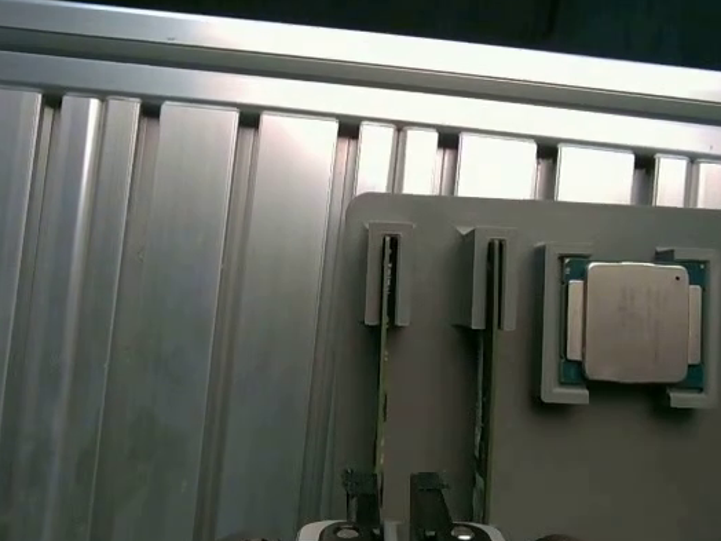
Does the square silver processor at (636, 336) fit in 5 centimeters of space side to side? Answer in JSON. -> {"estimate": true}
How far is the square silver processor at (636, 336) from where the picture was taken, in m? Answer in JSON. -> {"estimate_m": 0.19}
